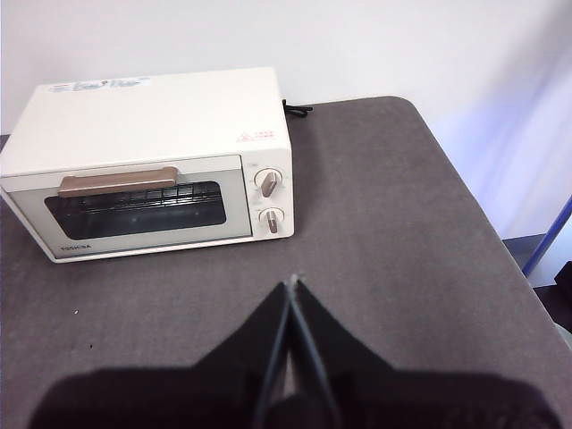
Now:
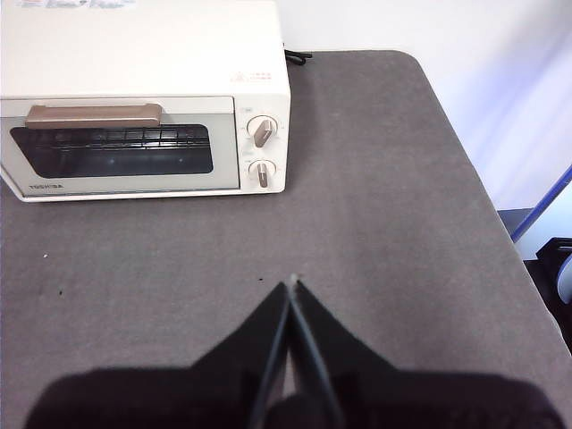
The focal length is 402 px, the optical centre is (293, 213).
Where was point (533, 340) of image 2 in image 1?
[549, 365]
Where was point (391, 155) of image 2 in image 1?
[394, 194]
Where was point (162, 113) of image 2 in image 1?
[178, 174]
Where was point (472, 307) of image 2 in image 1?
[485, 335]
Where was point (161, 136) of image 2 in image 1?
[178, 193]
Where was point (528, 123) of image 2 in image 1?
[530, 151]
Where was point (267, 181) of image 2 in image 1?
[277, 227]
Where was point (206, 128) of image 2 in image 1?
[217, 183]
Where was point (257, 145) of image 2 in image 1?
[265, 195]
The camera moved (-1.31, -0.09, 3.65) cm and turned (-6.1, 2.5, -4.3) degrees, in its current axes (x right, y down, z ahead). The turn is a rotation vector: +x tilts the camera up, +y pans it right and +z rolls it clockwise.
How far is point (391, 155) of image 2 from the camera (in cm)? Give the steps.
Match in image 1: (394, 194)
Lens distortion: small
Corrected for the turn = (394, 194) rotated by (6.1, -2.5, 4.3) degrees = (379, 158)
Disparity in x = 379 − 391 = -12 px
Pixels from centre = 379 − 293 = 86 px
Depth = (focal length × move right − pixels from centre × move ahead) / disparity = (402 × (-1.31) − 86 × 3.65) / (-12) = (-526.62 − 313.9) / (-12) = -840.52 / (-12) = 70.0 cm
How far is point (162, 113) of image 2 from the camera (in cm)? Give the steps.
Match in image 1: (178, 174)
Lens distortion: small
Corrected for the turn = (178, 174) rotated by (6.1, -2.5, 4.3) degrees = (162, 120)
Disparity in y = 120 − 113 = 7 px, too small to triangulate
Depth by eye ≈ 45.2 cm
